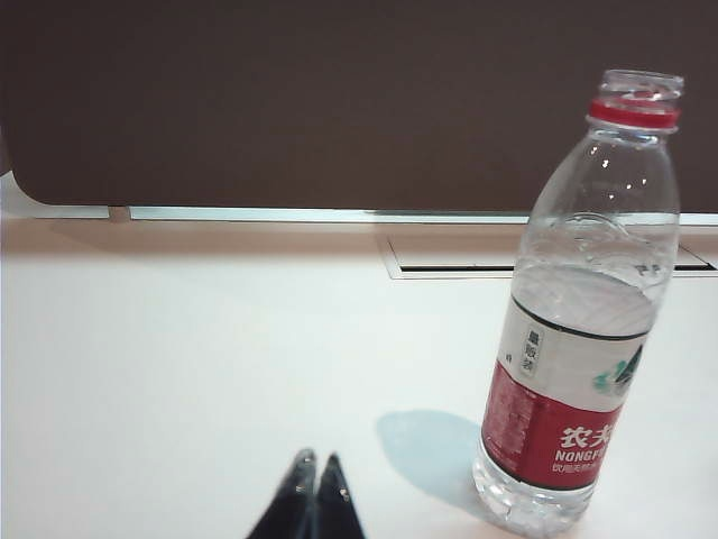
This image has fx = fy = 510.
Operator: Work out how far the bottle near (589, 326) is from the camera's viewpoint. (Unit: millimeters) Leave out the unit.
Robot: 214
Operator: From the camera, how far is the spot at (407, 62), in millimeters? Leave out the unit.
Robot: 565
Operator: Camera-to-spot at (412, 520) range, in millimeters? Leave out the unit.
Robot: 278
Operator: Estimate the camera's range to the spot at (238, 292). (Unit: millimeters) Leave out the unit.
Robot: 487
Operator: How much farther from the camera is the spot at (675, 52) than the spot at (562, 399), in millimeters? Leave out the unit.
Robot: 363
